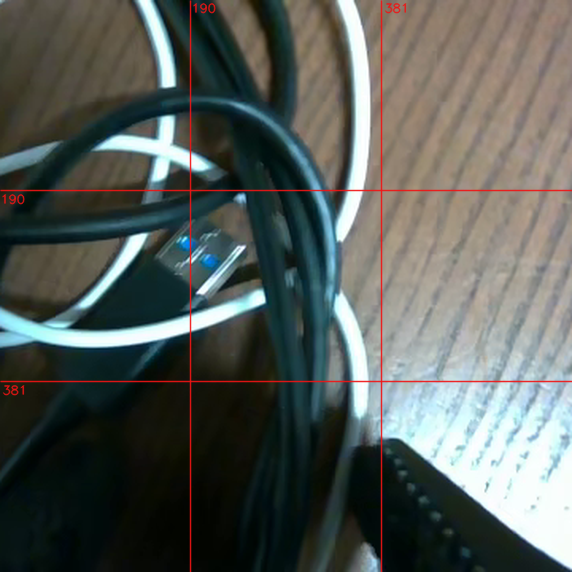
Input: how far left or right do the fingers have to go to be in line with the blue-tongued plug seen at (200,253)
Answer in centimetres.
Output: 0.6 centimetres to the left
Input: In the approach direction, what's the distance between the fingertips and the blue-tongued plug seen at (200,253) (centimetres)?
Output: 2.1 centimetres
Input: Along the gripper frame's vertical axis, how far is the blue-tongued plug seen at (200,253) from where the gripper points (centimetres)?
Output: 3.4 centimetres up
